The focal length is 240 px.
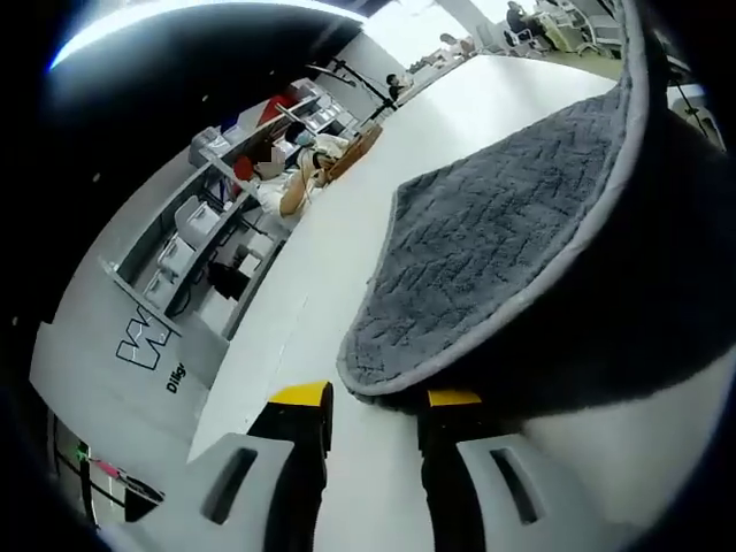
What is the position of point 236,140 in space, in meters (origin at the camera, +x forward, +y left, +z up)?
(2.217, 1.610, 1.610)

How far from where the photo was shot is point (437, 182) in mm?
250

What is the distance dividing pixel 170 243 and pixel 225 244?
882 millimetres

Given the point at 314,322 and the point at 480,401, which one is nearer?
the point at 480,401

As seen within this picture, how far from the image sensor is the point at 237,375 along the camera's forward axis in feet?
1.686

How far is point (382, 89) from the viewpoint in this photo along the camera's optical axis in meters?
3.912

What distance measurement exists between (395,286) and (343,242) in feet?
0.885

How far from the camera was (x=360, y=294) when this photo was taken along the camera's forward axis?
26.9 cm

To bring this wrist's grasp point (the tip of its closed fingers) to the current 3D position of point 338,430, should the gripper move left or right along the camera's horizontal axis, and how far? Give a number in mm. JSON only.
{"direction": "left", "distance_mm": 24}

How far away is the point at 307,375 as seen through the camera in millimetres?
251

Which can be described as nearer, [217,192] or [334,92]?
[217,192]

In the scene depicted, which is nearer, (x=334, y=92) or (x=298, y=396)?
(x=298, y=396)

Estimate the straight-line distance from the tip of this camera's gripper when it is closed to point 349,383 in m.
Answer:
0.035

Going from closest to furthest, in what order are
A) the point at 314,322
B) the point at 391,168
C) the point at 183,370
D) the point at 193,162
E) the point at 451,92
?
the point at 314,322
the point at 391,168
the point at 451,92
the point at 183,370
the point at 193,162

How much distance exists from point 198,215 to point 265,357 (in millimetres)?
1955

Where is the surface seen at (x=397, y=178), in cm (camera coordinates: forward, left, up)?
(42.2, -4.7, 18.1)

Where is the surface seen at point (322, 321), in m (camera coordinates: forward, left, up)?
(0.305, 0.064, -0.058)

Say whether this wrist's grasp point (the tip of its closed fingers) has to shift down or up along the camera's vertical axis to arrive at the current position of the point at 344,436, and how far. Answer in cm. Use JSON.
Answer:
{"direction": "down", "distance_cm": 7.1}

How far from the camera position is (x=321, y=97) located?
367.7 centimetres

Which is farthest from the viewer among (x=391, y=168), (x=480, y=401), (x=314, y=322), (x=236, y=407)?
(x=391, y=168)

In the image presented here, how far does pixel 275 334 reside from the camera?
1.444 feet

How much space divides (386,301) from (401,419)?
0.088 m

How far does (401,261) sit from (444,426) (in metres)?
0.147

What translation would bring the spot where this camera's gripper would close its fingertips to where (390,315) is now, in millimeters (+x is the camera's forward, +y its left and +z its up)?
(49, -16, 22)

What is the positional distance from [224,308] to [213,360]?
701 millimetres

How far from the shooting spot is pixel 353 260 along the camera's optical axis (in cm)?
34.3

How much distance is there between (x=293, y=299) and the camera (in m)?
0.469
